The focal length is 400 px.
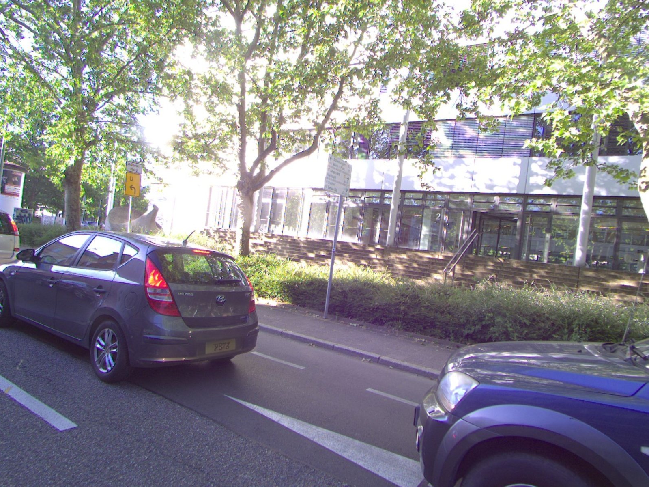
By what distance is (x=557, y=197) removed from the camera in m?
18.6

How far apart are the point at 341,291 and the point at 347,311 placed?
0.55m

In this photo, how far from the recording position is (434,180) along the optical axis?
70.5 ft

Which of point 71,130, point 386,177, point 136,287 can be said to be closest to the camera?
point 136,287

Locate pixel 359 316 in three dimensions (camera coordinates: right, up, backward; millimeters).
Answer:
(802, -1598, -9061)

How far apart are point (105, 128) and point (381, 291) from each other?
58.6ft

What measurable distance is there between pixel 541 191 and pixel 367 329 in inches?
565

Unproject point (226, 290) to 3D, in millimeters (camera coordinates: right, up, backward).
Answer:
(-1095, -508, -4495)

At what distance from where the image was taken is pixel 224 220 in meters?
30.1

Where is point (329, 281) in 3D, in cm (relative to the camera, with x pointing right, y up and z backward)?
(12, -85, -929)

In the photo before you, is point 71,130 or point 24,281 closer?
point 24,281

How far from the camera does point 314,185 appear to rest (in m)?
25.6

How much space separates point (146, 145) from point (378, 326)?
14.8 metres

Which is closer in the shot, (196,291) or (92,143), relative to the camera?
(196,291)

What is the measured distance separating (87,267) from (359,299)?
591 centimetres

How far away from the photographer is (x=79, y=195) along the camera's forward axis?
1740 centimetres

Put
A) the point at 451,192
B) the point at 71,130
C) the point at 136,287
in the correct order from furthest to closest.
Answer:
the point at 451,192 > the point at 71,130 > the point at 136,287

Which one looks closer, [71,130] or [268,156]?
[268,156]

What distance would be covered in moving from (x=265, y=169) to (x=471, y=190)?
11.7m

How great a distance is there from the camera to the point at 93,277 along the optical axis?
171 inches

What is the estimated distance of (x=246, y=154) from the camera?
38.9 feet

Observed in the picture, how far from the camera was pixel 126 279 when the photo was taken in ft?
13.4

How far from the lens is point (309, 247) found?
1935 centimetres
